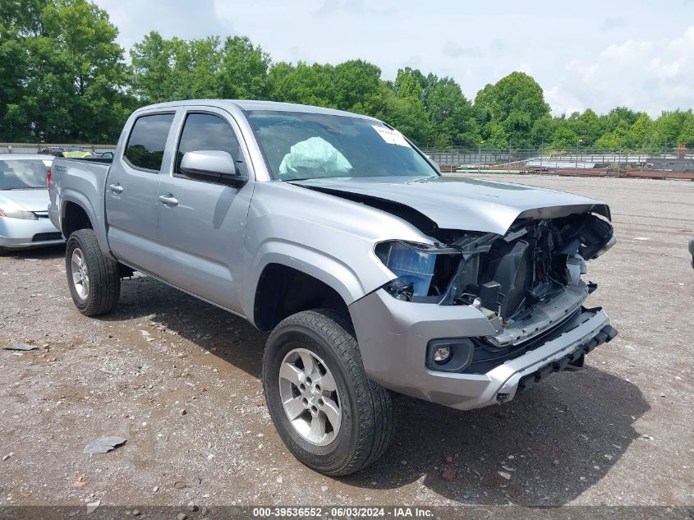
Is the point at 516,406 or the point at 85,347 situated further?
the point at 85,347

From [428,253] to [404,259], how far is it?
0.12 metres

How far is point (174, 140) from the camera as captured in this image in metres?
4.55

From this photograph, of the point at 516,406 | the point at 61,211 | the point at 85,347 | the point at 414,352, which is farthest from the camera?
the point at 61,211

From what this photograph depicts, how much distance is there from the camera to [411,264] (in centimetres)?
283

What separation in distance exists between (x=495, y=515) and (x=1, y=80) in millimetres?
49819

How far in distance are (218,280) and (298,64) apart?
75.9 m

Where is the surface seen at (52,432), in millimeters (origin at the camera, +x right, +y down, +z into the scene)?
(-1841, 1080, 3639)

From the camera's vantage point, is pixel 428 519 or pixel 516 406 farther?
pixel 516 406

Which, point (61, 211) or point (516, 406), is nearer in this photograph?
point (516, 406)

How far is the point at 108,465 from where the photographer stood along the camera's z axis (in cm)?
330

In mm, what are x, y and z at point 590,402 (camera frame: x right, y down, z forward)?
(1772, 1032, 4223)

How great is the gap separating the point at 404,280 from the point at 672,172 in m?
41.7

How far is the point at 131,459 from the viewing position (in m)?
3.37

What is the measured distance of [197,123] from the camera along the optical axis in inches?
175

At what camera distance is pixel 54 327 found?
5.59 metres

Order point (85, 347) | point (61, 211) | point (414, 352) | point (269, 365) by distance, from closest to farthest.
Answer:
point (414, 352) → point (269, 365) → point (85, 347) → point (61, 211)

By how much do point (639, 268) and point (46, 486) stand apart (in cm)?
823

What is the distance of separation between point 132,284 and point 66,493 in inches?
178

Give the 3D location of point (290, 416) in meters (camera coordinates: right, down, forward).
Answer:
(-0.33, 0.91, 3.36)

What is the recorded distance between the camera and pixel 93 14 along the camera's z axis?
52656mm

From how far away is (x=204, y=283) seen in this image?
399 cm

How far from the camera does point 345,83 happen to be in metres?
72.2
